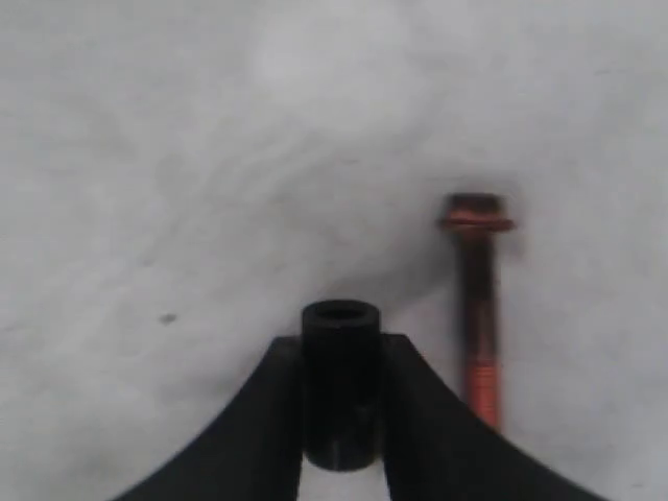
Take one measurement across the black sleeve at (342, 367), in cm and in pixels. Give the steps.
Actual size: about 3.6 cm
Edge pixels: (342, 300), (342, 471)
Size in pixels = 471 - 300 = 171 px
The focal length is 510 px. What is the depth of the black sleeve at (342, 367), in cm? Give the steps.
Distance from the camera = focal length * actual size / size in pixels = 510 * 3.6 / 171 = 10.7 cm
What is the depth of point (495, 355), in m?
0.150
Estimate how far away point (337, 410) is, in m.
0.106
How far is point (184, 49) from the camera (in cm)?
13.8
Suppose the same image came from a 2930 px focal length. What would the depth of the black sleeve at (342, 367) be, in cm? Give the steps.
Distance from the camera = focal length * actual size / size in pixels = 2930 * 3.6 / 171 = 61.7 cm
